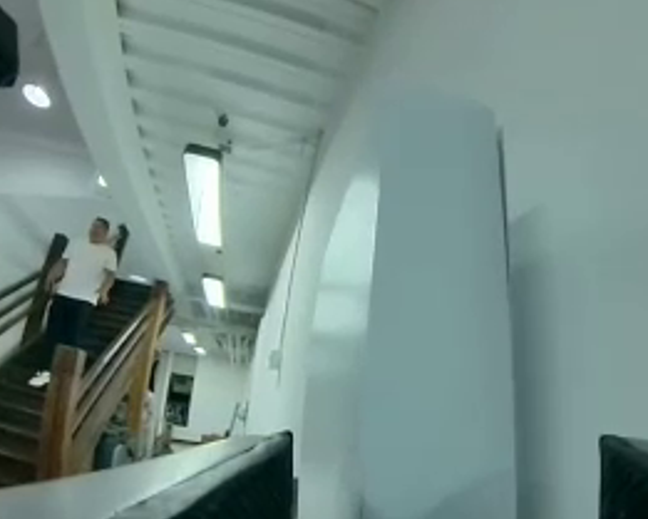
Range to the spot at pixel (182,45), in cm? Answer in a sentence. The spot at pixel (182,45) has a depth from the camera of 173.2 centimeters.
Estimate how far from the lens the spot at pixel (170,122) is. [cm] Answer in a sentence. From where the picture was taken, the spot at pixel (170,122) is about 226.8 centimeters away.
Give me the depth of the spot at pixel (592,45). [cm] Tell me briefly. The spot at pixel (592,45) sits 17.3 centimeters from the camera.
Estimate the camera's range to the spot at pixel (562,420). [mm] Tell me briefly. The depth of the spot at pixel (562,420) is 150 millimeters.
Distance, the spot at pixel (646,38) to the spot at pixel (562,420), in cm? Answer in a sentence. The Euclidean distance from the spot at pixel (646,38) to the spot at pixel (562,420) measures 21.0 centimeters.
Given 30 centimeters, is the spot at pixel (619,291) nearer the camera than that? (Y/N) Y
